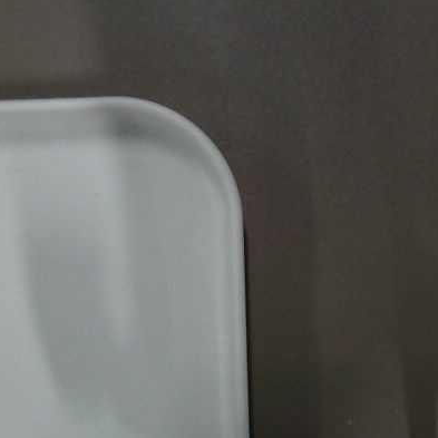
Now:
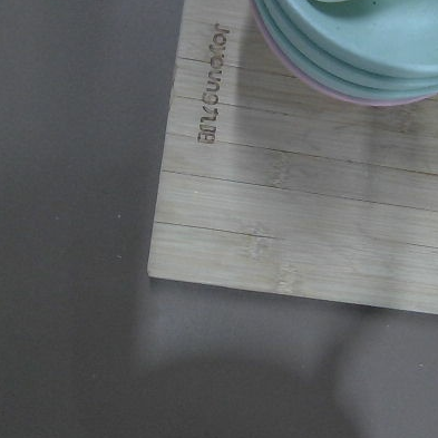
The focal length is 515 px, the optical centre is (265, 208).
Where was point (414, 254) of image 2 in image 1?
out of view
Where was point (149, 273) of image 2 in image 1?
out of view
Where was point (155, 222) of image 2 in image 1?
out of view
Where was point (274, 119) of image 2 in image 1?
out of view
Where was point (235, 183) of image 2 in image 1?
out of view
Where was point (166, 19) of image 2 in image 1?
out of view
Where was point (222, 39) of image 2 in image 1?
out of view
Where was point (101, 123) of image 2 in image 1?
[406, 224]
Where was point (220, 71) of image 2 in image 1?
out of view
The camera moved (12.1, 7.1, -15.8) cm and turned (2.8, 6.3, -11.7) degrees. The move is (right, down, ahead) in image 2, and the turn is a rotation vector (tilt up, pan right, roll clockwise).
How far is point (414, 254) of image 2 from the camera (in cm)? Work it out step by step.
Same point in image 1: out of view, so can't triangulate
Depth: about 32.0 cm
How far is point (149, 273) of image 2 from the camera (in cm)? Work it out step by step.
Same point in image 1: out of view, so can't triangulate
Depth: about 30.7 cm
